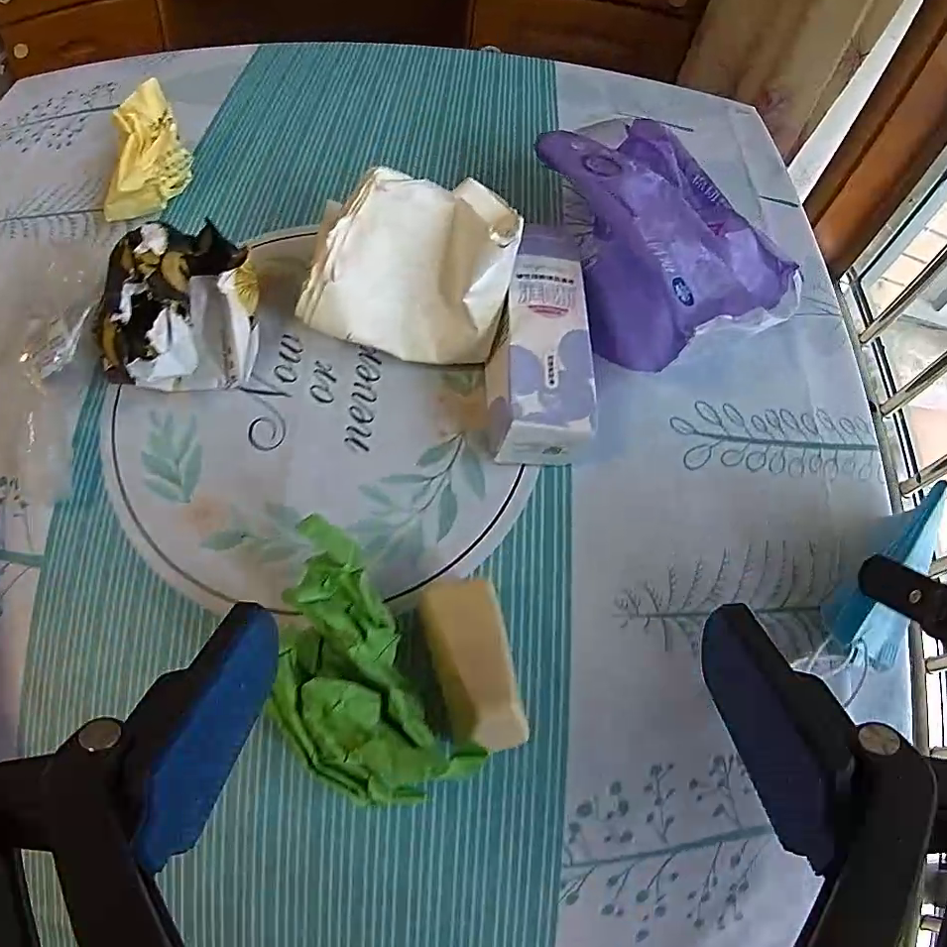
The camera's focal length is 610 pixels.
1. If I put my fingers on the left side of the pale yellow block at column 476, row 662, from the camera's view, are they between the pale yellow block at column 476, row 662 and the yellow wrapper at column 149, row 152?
yes
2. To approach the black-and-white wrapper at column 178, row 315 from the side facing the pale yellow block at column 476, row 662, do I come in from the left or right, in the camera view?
right
